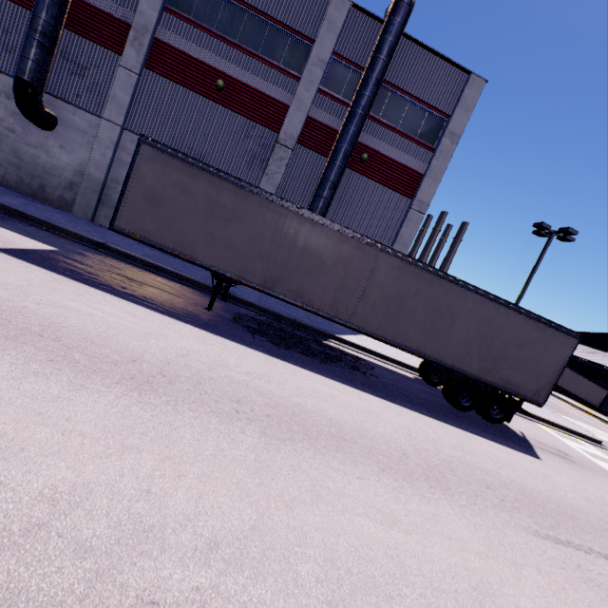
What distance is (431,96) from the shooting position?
1617 cm

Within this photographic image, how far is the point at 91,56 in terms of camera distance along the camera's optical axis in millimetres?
14406

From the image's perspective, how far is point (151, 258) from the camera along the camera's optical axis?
41.0ft

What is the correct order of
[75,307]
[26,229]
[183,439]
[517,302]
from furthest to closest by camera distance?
[517,302] → [26,229] → [75,307] → [183,439]

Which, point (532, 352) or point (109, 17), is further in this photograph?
point (109, 17)

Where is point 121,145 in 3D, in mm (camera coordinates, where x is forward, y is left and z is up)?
(15148, 9113, 7882)

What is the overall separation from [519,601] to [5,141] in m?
23.1

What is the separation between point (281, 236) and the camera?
9.20m

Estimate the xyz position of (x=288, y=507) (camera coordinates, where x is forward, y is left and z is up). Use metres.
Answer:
(3.30, 0.17, -2.21)

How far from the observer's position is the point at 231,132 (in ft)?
51.0

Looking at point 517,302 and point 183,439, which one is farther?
point 517,302

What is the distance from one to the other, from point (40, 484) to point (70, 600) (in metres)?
0.98

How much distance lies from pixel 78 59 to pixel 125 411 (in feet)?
61.6

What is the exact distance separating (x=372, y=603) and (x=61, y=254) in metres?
10.7

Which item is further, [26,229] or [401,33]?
[401,33]

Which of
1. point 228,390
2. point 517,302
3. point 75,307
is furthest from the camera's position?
point 517,302

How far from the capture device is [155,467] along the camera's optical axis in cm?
309

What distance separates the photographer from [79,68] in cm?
1445

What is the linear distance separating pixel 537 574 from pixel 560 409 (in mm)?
26936

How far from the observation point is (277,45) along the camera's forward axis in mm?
15195

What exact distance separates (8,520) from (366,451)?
14.6ft

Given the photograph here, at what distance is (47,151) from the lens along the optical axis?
14883 millimetres

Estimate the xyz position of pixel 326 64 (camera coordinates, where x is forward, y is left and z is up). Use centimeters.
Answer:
(1524, -112, 1203)
